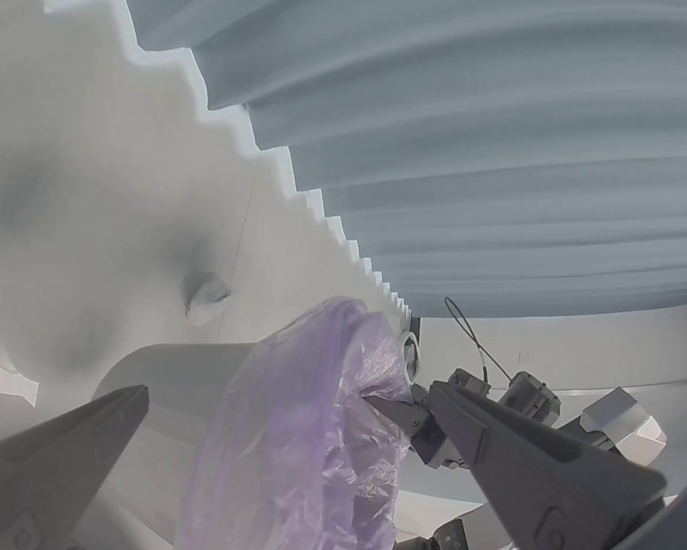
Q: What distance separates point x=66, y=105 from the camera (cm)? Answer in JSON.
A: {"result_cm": 28.9}
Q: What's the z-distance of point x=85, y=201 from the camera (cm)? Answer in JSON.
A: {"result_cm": 34.4}
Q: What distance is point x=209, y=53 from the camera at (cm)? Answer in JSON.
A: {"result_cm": 45.5}
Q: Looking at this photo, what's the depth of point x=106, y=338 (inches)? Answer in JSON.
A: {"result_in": 15.3}
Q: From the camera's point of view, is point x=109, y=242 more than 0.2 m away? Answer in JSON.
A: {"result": true}
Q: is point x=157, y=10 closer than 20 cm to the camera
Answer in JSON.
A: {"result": false}
